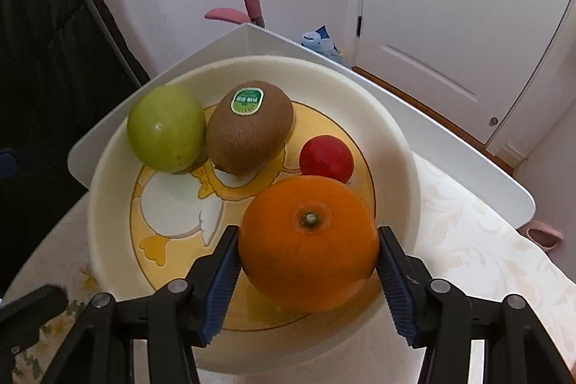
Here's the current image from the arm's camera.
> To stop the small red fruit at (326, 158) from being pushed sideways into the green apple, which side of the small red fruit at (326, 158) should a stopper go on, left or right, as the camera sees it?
Left
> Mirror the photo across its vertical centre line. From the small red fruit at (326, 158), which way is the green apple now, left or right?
Right
